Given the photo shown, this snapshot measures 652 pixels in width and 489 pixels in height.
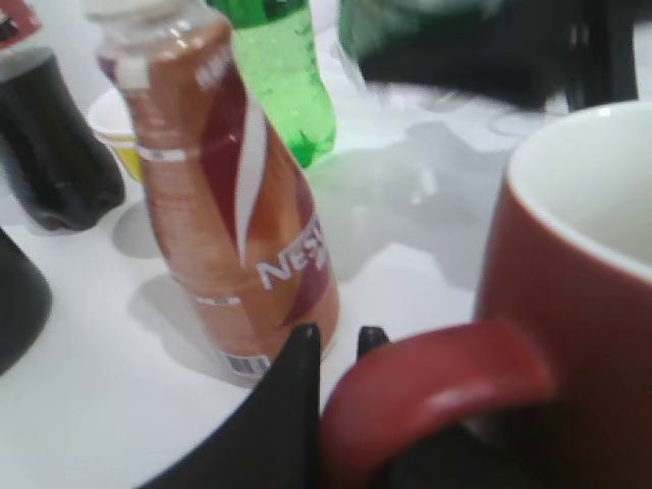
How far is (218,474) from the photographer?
6.3 centimetres

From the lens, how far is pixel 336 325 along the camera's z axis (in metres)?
0.197

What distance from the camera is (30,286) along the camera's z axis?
9.46 inches

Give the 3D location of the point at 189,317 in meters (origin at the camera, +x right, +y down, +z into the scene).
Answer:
(-0.062, 0.041, 0.230)

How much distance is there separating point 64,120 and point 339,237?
0.169 meters

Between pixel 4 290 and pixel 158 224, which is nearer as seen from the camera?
pixel 158 224

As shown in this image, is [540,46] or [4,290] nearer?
[540,46]

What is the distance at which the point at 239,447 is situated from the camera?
0.070 m

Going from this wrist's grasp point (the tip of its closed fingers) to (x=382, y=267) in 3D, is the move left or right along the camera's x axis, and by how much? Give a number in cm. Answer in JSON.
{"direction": "right", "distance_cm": 2.3}

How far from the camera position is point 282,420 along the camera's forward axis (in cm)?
7.8

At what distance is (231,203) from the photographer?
14.2 centimetres

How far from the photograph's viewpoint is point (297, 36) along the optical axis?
0.265m

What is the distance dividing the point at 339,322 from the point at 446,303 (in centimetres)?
4.5

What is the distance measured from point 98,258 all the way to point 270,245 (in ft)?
0.552

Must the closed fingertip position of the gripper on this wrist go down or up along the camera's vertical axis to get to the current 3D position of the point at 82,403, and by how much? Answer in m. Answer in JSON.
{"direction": "down", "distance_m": 0.036}

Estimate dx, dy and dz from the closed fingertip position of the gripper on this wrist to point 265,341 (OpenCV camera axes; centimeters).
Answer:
(-2.4, 0.4, 5.3)

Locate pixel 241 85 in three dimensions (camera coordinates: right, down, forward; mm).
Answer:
(-23, -39, 138)

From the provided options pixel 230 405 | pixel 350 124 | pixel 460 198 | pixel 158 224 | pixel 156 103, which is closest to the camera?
pixel 156 103

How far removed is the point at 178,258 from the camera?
0.155m

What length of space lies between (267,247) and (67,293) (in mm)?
161

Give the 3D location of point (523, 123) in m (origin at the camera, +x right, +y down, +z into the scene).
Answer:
(0.116, -0.061, 0.296)

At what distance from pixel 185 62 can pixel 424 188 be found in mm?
170

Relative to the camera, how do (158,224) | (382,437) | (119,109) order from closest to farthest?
(382,437) < (158,224) < (119,109)

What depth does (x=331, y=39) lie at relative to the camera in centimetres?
46.2

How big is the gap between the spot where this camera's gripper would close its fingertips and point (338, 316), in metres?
0.077

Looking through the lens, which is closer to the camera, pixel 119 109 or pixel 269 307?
pixel 269 307
